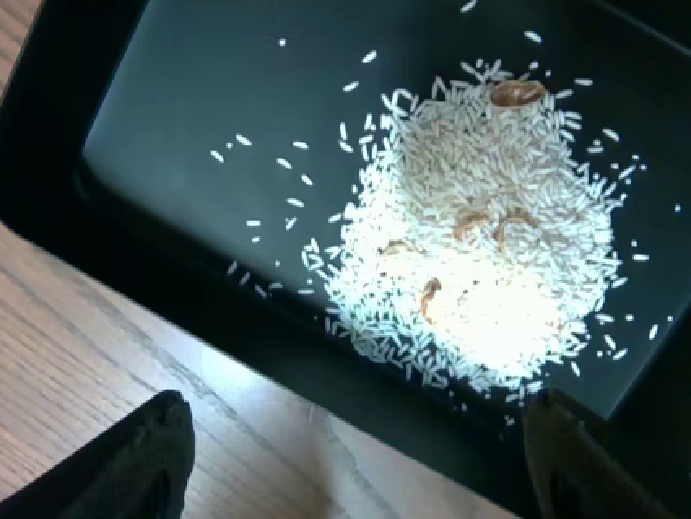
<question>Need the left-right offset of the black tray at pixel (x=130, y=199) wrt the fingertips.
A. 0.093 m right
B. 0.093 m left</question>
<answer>B.</answer>
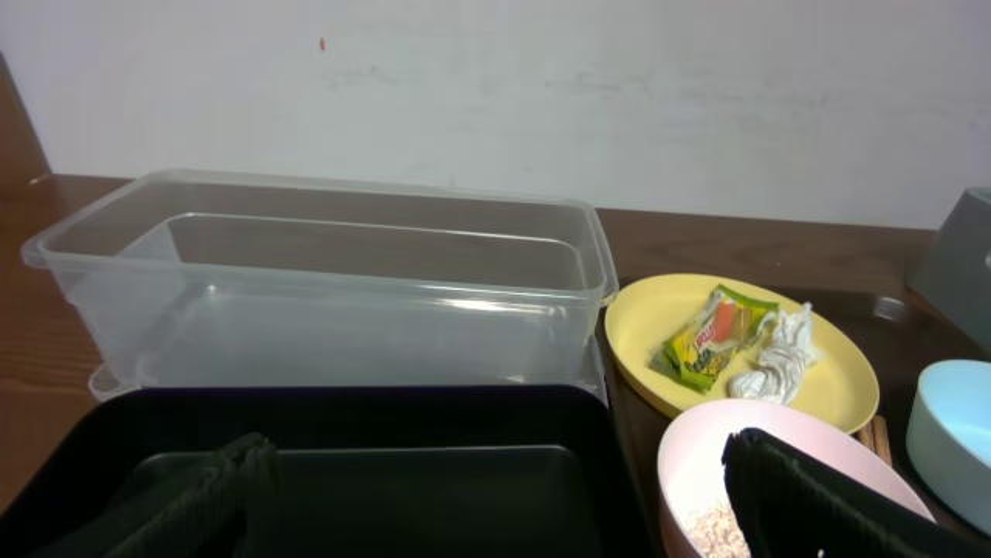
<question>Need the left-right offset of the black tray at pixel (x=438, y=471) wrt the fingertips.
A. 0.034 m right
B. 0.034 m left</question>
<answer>B.</answer>
